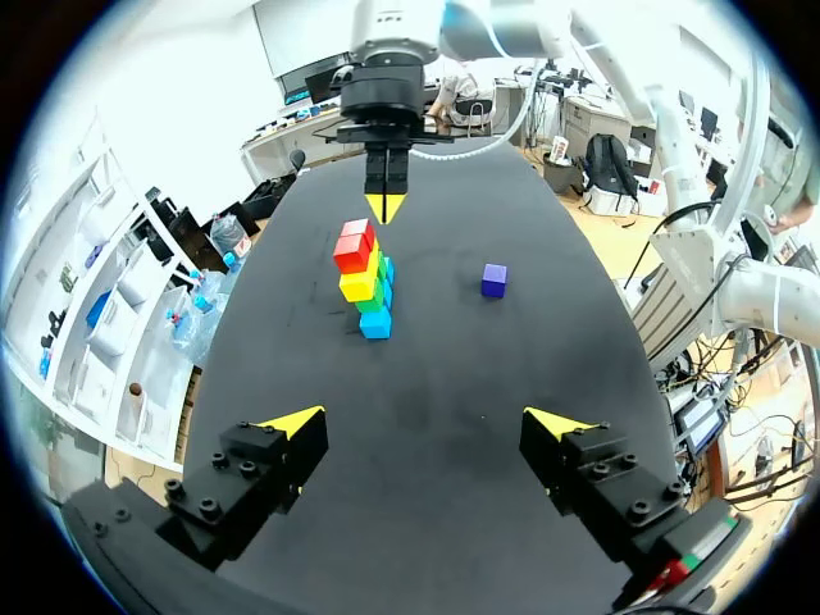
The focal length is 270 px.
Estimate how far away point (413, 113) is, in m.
0.19
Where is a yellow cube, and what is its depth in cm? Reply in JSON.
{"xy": [356, 287], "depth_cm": 28.5}
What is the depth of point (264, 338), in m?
0.37
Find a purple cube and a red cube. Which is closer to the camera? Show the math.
Purple cube: at (493, 282), depth ≈ 33.1 cm
Red cube: at (351, 253), depth ≈ 26.5 cm
Compare the depths: 26.5 < 33.1
Closer to the camera: red cube
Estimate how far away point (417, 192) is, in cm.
53.9
